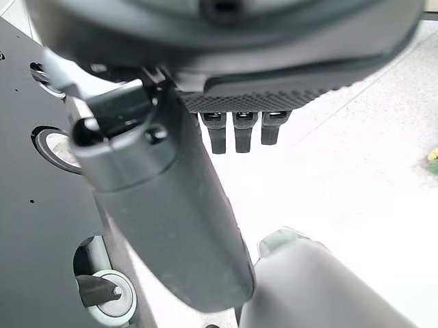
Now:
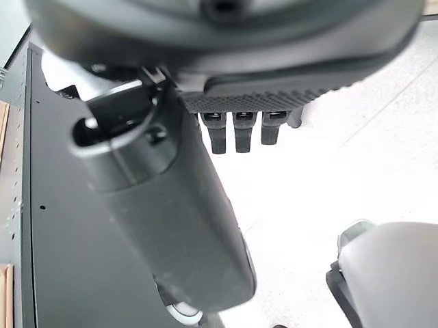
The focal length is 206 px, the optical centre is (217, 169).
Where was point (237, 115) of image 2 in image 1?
on the gripper
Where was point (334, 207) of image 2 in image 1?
[276, 207]
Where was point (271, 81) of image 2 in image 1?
on the gripper
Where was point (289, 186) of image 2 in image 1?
[237, 182]
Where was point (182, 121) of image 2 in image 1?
on the gripper
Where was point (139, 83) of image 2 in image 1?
on the gripper
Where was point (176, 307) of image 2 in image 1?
[101, 307]
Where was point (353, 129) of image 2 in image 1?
[303, 131]
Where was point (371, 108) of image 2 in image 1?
[321, 112]
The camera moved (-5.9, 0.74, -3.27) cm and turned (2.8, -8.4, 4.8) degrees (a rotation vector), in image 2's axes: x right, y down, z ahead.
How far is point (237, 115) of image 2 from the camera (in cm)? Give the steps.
In image 1: it moves with the camera, so can't triangulate
Estimated depth ≈ 13.3 cm
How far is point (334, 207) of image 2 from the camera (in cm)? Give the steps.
In image 1: (276, 207)
Lens distortion: small
With the camera's turn undone = (276, 207) rotated by (-2.8, 8.4, -4.8) degrees = (315, 213)
Shift in x = 315 − 334 = -19 px
Pixels from centre = 315 − 217 = 98 px
Depth = (focal length × move right − pixels from centre × move ahead) ÷ shift = (206 × (-5.9) − 98 × (-3.27)) ÷ (-19) = (-1215.4 − (-320.46)) ÷ (-19) = -894.94 ÷ (-19) = 47.1 cm
